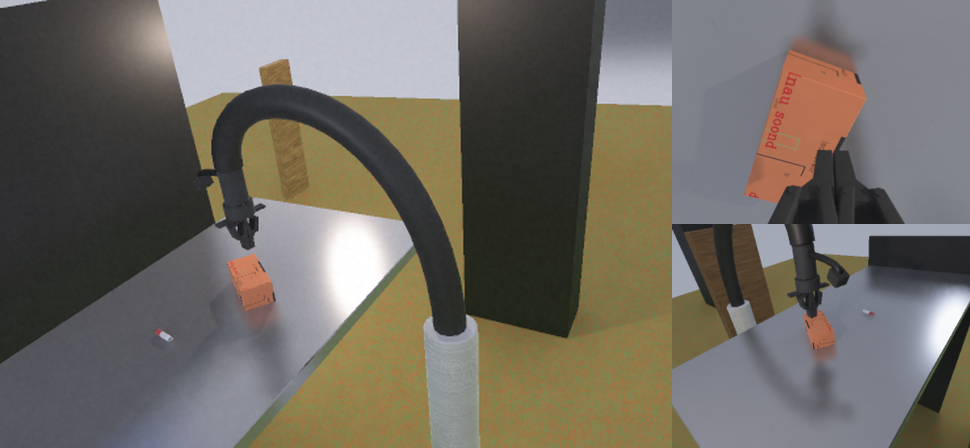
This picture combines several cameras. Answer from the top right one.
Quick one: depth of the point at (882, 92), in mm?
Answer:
217 millimetres.
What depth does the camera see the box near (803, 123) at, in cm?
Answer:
17.7 centimetres.
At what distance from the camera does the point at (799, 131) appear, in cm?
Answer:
18.1 centimetres.
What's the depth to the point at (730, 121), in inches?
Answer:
9.1 inches.
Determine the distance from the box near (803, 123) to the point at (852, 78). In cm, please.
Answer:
5.5 centimetres.
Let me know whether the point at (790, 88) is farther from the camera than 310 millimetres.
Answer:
No.
